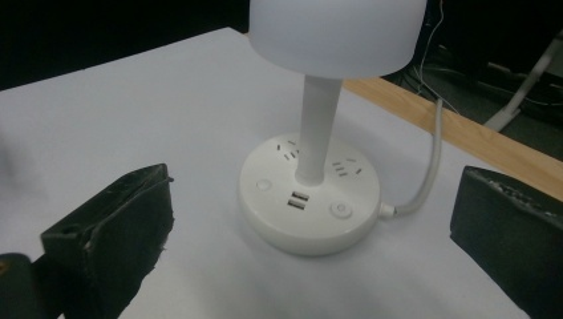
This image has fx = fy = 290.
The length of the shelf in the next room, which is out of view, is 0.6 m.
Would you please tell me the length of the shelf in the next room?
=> The shelf in the next room is 0.6 m long.
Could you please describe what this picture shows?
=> A white object with a round base, a slim upright post and a cord stands on a pale surface, with dark gripper fingers at either side.
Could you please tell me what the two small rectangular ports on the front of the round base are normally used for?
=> Charging devices by USB
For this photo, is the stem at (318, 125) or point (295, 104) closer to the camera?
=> The stem at (318, 125)
